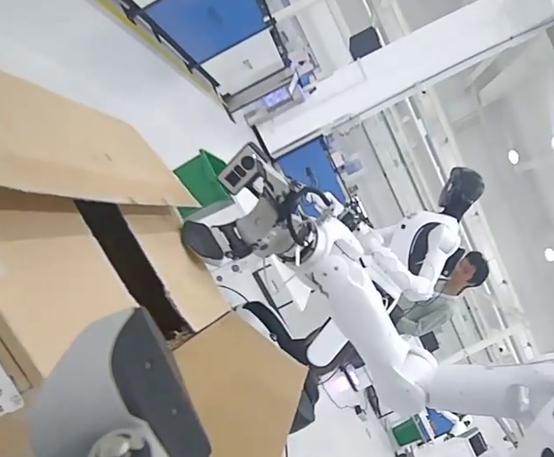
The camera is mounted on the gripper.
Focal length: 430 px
depth from camera for pixel (246, 15)
[m] Digits only.
Answer:
4.58
Find the depth of pixel (116, 31). [m] Digits only.
Answer:
3.67
Please verify whether the lens is less than 0.3m from pixel (127, 166).
Answer:
No
